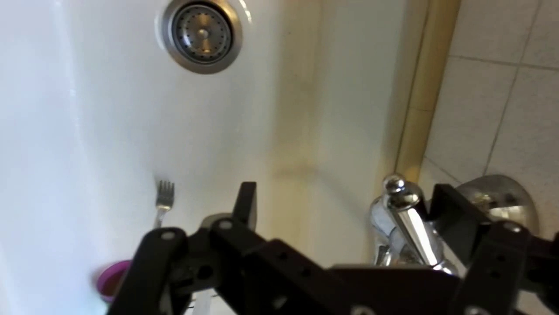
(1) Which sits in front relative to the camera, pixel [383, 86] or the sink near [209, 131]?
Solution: Pixel [383, 86]
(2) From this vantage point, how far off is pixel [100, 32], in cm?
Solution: Roughly 44.0 centimetres
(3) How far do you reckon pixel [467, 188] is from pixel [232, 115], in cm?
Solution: Roughly 35.4 centimetres
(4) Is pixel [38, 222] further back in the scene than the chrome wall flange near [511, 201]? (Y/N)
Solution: Y
